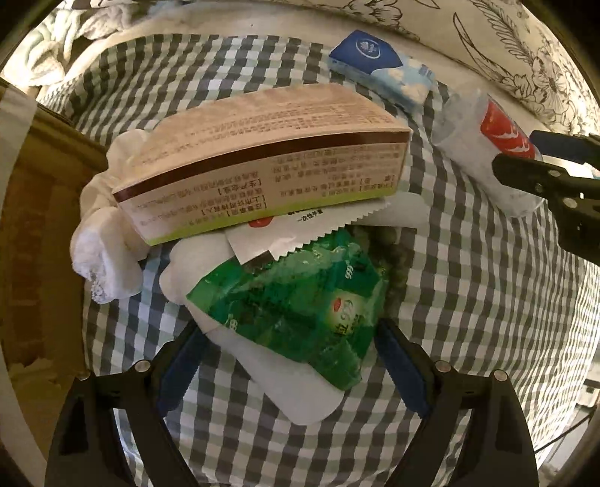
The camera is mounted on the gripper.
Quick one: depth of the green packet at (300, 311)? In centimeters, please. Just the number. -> 7.4
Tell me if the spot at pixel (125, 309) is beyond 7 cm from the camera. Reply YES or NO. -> YES
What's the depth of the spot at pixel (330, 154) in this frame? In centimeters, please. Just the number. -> 6.3
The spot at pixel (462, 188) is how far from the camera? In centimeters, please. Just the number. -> 12.0
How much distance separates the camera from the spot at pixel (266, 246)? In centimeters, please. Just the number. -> 7.5
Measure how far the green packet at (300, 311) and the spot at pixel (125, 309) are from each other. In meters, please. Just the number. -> 0.107
